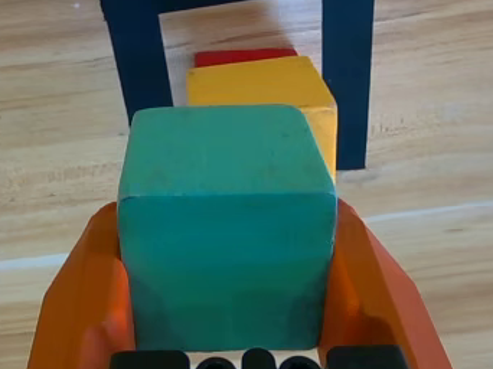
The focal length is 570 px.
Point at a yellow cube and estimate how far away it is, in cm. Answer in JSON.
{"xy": [274, 81], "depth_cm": 16.9}
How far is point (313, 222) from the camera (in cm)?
11.0
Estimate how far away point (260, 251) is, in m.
0.113
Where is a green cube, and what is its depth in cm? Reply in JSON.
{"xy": [225, 189], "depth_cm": 10.8}
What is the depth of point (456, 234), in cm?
27.9
